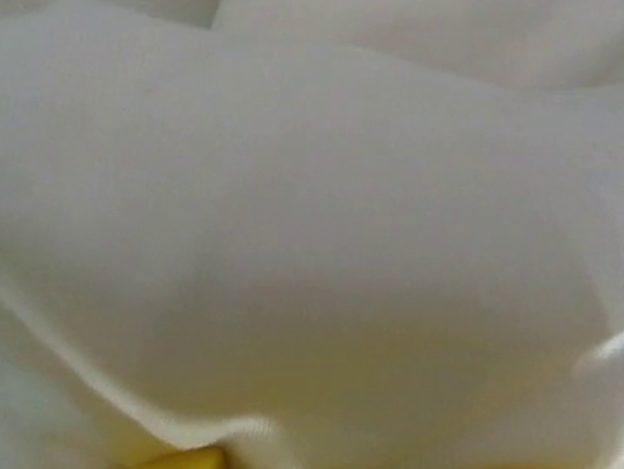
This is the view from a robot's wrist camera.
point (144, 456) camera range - 9.0 centimetres
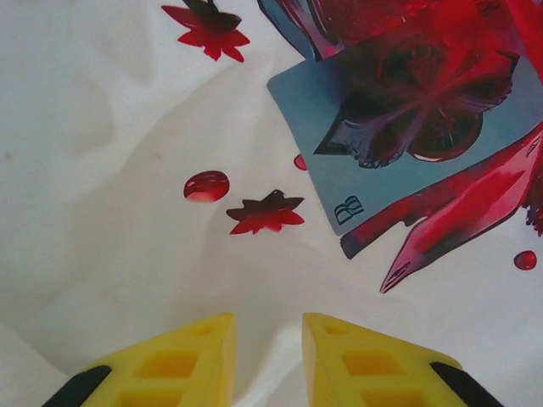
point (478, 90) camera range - 12.8 centimetres
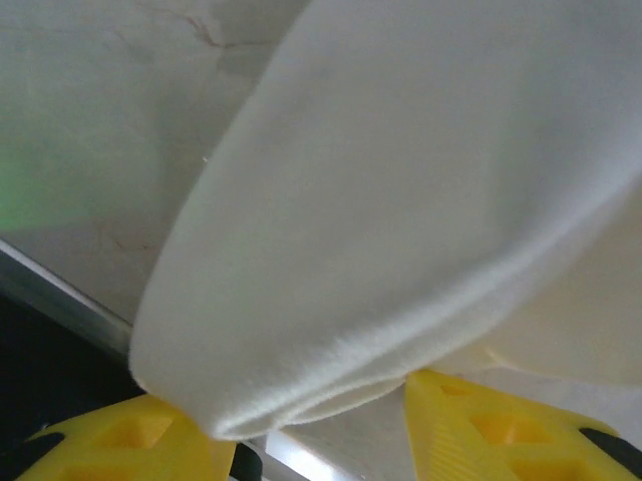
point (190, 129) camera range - 6.7 centimetres
